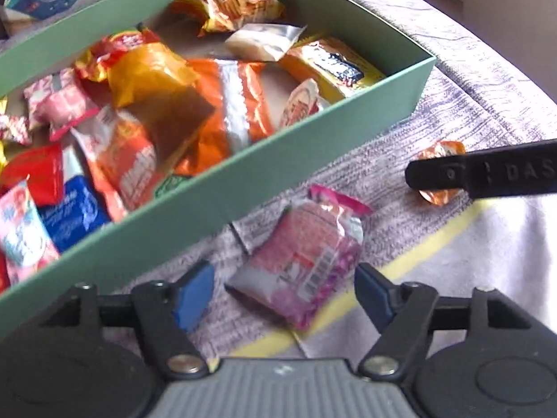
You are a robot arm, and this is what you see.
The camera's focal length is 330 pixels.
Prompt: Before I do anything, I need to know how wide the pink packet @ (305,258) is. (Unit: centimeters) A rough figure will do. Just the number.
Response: 5

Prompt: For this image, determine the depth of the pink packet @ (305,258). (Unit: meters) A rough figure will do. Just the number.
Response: 0.17

